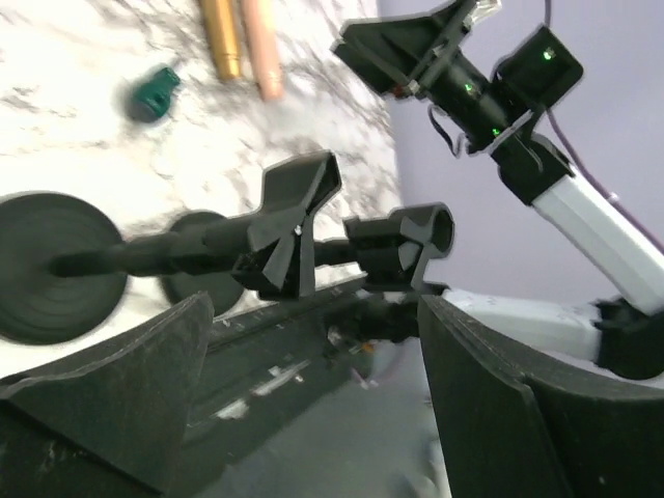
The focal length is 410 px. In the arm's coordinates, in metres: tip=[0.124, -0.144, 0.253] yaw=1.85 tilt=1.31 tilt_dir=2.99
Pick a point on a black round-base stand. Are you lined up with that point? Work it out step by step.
Black round-base stand: at (47, 308)
Going straight down, the gripper lands at: (35, 317)
Gap right in the image ≈ 0.007 m
Gap up in the image ≈ 0.006 m
Image right, in the arm's axes = (cos(yaw), sin(yaw)) = (cos(1.85), sin(1.85)) = (-0.276, 0.961)
Image up, in the arm's axes = (-sin(yaw), cos(yaw)) = (-0.961, -0.276)
Move = gap right * image right + gap up * image up = 0.007 * (-0.276, 0.961) + 0.006 * (-0.961, -0.276) = (-0.008, 0.005) m
New position = tip + move = (0.124, -0.144) + (-0.008, 0.005) = (0.116, -0.139) m
Distance to move = sqrt((-0.008)^2 + 0.005^2) = 0.009 m
Lined up (within 0.02 m)? 0.009 < 0.02, so yes
